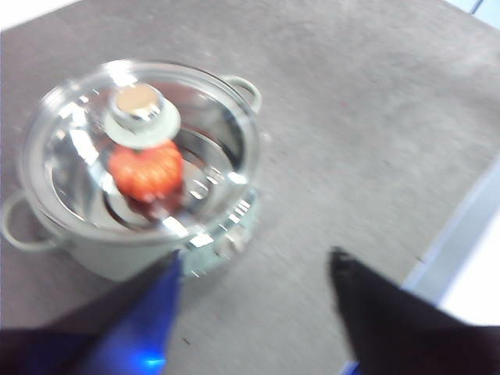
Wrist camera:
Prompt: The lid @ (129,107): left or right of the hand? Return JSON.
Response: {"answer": "left"}

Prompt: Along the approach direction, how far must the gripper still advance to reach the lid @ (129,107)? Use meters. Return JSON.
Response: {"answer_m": 0.216}

